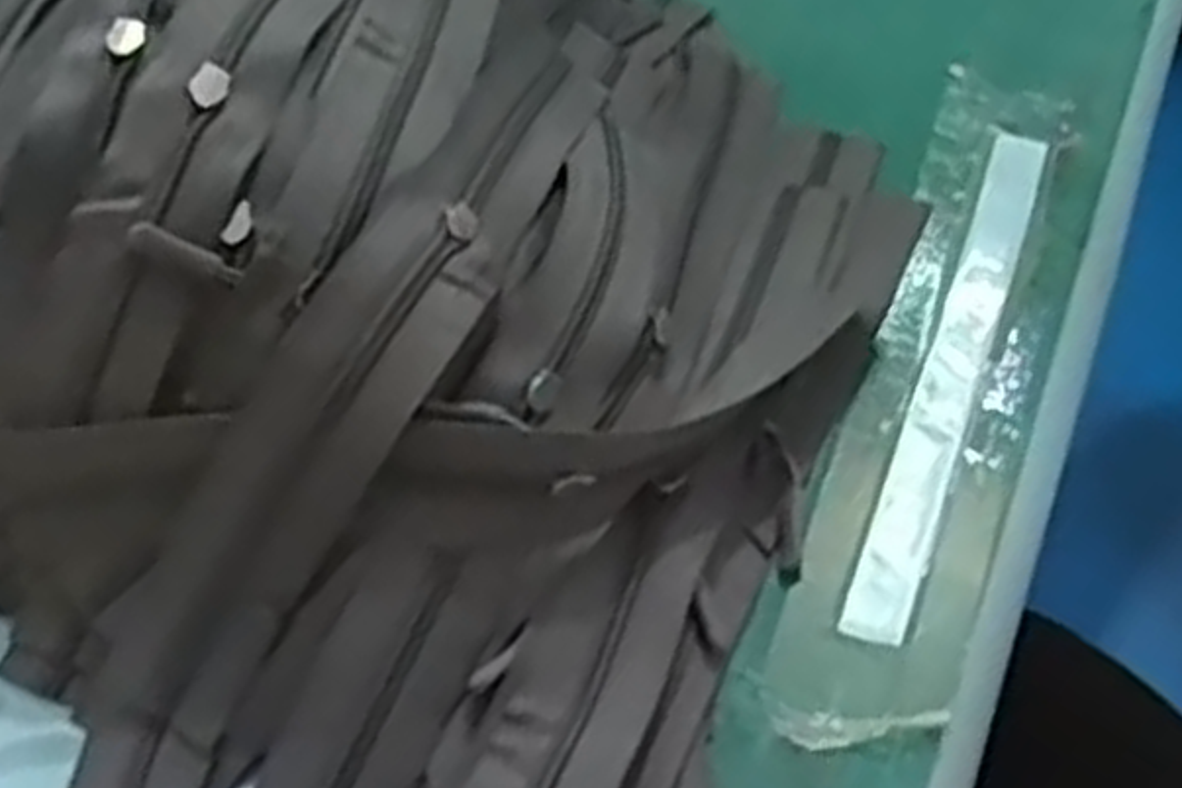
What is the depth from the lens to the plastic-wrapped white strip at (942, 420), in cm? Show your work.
Edge pixels: (1029, 138), (867, 643)
Actual size across the line of sight ≈ 17.6 cm
Size in pixels = sqrt((1029 - 867)^2 + (643 - 138)^2) = 530 px
Focal length ≈ 1520 px
Distance = focal length * actual size / size in pixels = 1520 * 17.6 / 530 = 50.5 cm
